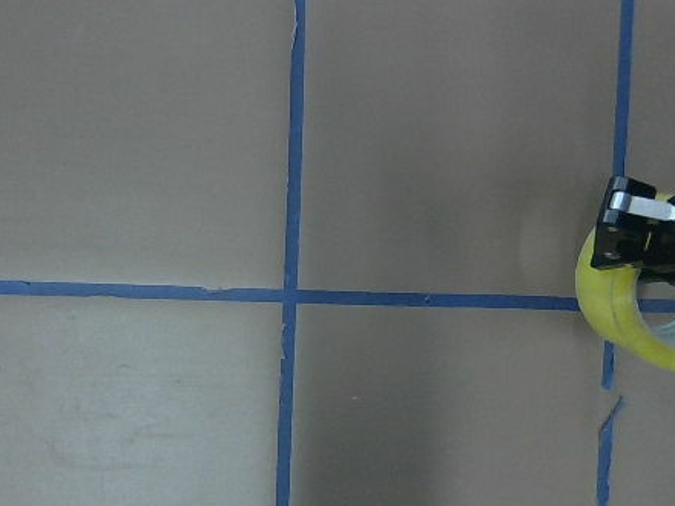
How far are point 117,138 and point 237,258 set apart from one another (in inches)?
4.77

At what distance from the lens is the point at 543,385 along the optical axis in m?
0.535

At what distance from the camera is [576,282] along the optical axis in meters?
0.496

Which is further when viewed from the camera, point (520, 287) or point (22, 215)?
point (520, 287)

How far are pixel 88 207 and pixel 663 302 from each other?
0.429 m

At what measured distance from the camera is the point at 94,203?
0.505m

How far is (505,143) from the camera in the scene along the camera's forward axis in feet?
1.758

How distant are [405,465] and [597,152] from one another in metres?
0.271

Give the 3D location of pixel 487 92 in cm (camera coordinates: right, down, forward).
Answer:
(10.9, -11.7, 53.5)

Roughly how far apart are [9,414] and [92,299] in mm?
102

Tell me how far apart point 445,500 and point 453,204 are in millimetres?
219

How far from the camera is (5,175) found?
0.498 meters

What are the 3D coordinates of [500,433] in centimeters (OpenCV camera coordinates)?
(12.1, 13.4, 53.1)

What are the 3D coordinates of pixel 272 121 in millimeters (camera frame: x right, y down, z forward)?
(-47, -95, 519)

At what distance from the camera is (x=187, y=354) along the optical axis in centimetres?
50.9

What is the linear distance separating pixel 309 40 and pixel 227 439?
29.6 centimetres

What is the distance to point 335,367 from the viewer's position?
520 millimetres

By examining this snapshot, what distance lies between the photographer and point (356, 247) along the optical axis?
52.3 centimetres

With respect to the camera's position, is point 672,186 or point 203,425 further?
point 672,186

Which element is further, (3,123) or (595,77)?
(595,77)

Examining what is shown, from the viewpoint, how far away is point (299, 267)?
51.9cm
